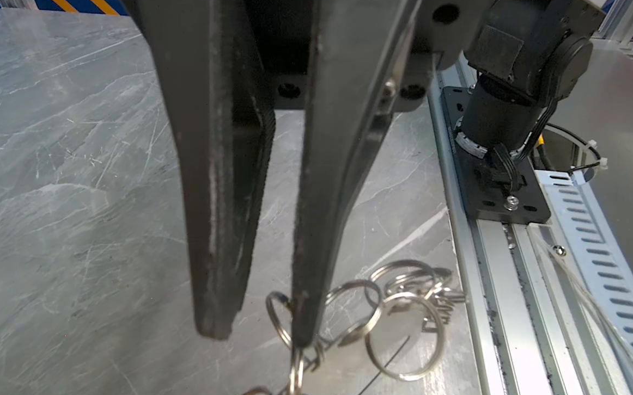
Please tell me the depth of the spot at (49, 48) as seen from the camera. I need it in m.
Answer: 0.509 m.
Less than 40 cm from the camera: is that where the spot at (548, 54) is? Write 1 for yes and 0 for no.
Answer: 1
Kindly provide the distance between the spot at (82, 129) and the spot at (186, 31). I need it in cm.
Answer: 39.6 cm.
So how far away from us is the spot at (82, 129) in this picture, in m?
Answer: 0.388 m.
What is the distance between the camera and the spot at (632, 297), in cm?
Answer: 29.2 cm.
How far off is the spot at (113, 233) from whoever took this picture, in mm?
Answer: 298 mm.
